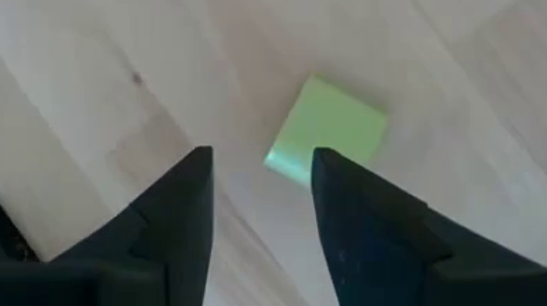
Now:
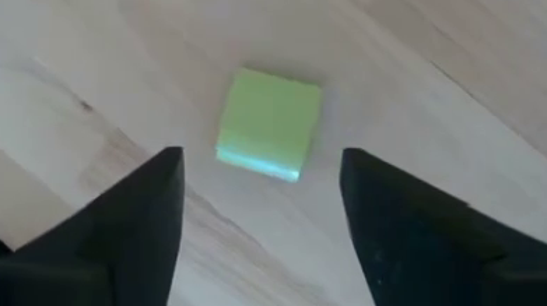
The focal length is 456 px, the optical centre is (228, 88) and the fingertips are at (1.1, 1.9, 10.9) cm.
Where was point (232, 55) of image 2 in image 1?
[305, 61]
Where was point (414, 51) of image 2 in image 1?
[485, 95]
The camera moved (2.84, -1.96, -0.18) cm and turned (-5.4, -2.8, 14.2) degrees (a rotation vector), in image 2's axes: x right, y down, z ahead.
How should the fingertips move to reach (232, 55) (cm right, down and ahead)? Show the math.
Same point in image 1: (305, 61)
Lens distortion: small
Corrected for the turn = (305, 61) rotated by (5.4, 2.8, -14.2) degrees = (314, -4)
Disparity in x = 314 - 232 = 82 px
Pixels from centre = 314 - 228 = 86 px
Depth = (focal length * move right - pixels from centre * move ahead) / disparity = (456 * 2.84 - 86 * (-0.18)) / 82 = (1295.04 - (-15.48)) / 82 = 1310.52 / 82 = 16.0 cm
Right of the camera = (x - centre x) * depth / focal length = (232 - 228) * 16.0 / 456 = 0.1 cm
Down from the camera = (y - centre y) * depth / focal length = (55 - 88) * 16.0 / 456 = -1.2 cm
Offset = (right, down, depth) - fingertips = (0.1, -1.2, 16.0) - (1.1, 1.9, 10.9) = (-1.0, -3.1, 5.1) cm
Is that point where the fingertips would close? no
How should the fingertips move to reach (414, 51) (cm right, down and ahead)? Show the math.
Same point in image 1: (485, 95)
Lens distortion: small
Corrected for the turn = (485, 95) rotated by (5.4, 2.8, -14.2) degrees = (506, -17)
Disparity in x = 506 - 414 = 92 px
Pixels from centre = 506 - 228 = 278 px
Depth = (focal length * move right - pixels from centre * move ahead) / disparity = (456 * 2.84 - 278 * (-0.18)) / 92 = (1295.04 - (-50.04)) / 92 = 1345.08 / 92 = 14.6 cm
Right of the camera = (x - centre x) * depth / focal length = (414 - 228) * 14.6 / 456 = 6.0 cm
Down from the camera = (y - centre y) * depth / focal length = (51 - 88) * 14.6 / 456 = -1.2 cm
Offset = (right, down, depth) - fingertips = (6.0, -1.2, 14.6) - (1.1, 1.9, 10.9) = (4.9, -3.1, 3.7) cm
Is that point where the fingertips would close? no
